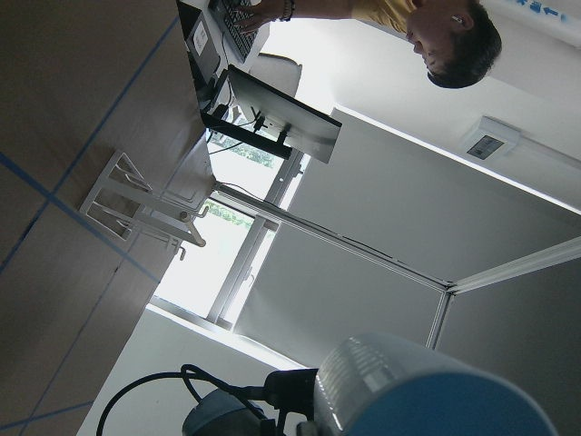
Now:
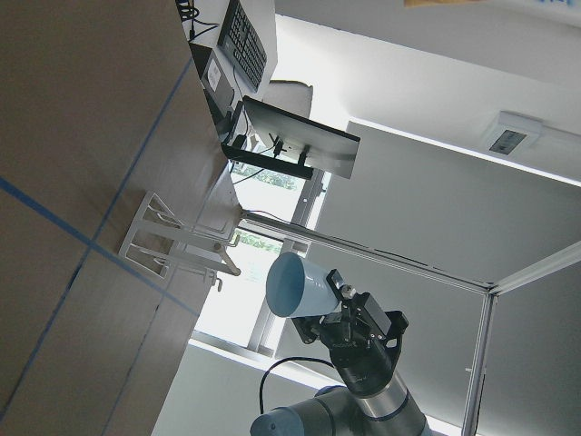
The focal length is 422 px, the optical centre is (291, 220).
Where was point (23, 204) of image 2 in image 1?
out of view
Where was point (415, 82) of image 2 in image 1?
[404, 75]
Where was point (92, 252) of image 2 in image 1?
[50, 205]
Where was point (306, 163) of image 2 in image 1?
[285, 143]
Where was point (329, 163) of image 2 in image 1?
[308, 144]
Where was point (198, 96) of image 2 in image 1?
[181, 58]
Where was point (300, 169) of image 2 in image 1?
[279, 147]
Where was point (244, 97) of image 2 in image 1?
[230, 66]
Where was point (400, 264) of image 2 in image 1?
[366, 254]
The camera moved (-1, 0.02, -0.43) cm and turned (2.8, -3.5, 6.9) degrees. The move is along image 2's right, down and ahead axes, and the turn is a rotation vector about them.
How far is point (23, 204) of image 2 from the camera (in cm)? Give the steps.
Match in image 1: out of view, so can't triangulate
Estimated depth ≈ 50.4 cm
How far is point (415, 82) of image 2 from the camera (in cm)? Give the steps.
Match in image 1: (404, 75)
Lens distortion: small
Without the rotation = (404, 75) rotated by (-2.8, 3.5, -6.9) degrees = (413, 81)
Parallax in x = 413 - 415 = -2 px, too small to triangulate
Estimated depth ≈ 247.6 cm
